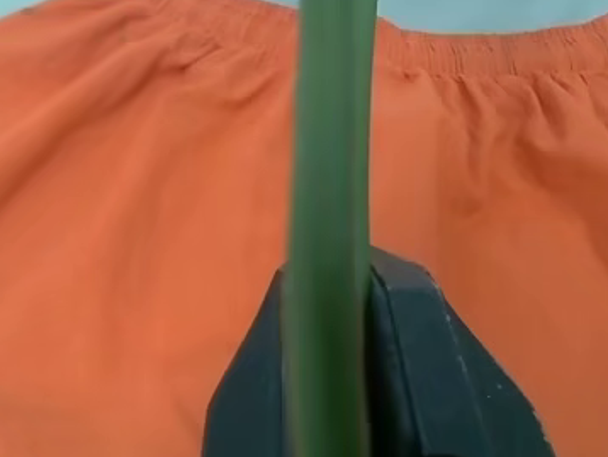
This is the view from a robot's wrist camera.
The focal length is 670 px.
Give the pixel coordinates of the shorts. Answer 'null' if you can't see it.
(x=24, y=216)
Looking at this photo, what's the depth of the spot at (x=38, y=68)? [centimeters]
25.7
